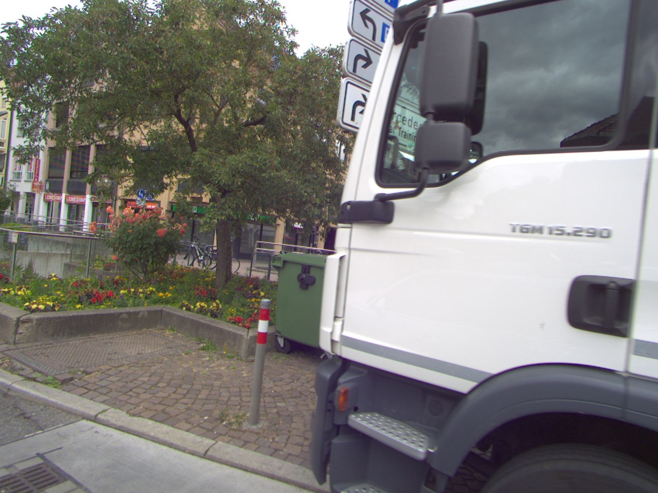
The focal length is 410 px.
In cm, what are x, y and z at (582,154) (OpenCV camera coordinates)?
(86, -30, 135)

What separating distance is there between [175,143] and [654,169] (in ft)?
21.2

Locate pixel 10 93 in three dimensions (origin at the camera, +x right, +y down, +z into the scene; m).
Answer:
(-4.64, -2.15, 6.17)

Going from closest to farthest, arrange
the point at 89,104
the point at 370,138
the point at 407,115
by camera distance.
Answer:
the point at 407,115 < the point at 370,138 < the point at 89,104

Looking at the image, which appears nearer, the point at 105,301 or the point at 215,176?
the point at 215,176

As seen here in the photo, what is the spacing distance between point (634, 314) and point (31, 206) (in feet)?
179

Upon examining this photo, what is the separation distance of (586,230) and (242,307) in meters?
6.13

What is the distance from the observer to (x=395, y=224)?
1.64 meters

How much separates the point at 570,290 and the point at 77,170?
35423mm

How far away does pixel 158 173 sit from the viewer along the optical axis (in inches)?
246

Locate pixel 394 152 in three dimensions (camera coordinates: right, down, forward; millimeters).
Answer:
(299, -412, 1849)

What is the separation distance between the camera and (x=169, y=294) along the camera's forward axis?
7.11m

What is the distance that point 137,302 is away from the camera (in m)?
6.26

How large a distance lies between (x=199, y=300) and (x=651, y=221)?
626cm

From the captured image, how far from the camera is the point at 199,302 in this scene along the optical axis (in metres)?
6.59

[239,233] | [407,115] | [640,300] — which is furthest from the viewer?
[239,233]

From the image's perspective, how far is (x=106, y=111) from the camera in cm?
569

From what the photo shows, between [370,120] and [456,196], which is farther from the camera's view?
[370,120]

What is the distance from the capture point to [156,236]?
25.3ft

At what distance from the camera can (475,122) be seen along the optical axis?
5.21ft

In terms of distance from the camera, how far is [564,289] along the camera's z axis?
1.32 m

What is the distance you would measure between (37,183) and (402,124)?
38423 mm
